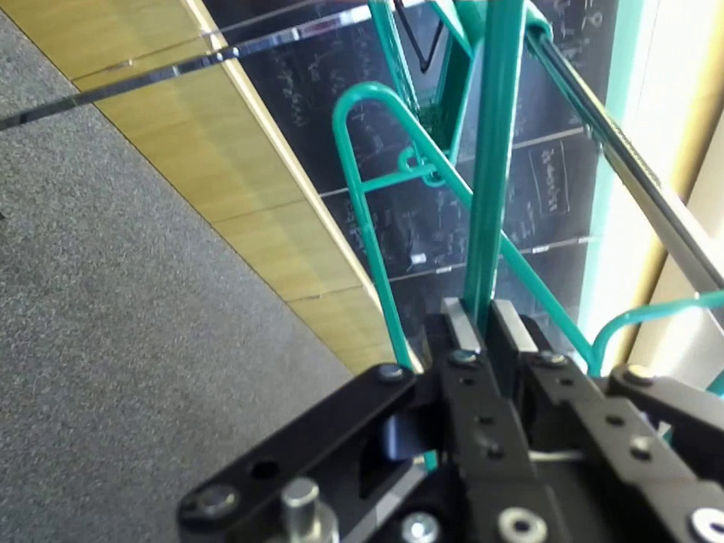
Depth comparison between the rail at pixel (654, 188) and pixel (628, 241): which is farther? Pixel (628, 241).
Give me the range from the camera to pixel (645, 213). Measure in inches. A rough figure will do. 16 inches.
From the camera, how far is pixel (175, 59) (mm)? 2111 millimeters.
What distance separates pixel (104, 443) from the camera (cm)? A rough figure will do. 192 centimeters.
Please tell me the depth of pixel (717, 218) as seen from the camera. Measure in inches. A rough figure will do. 112 inches.
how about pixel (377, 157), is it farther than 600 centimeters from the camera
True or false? False.
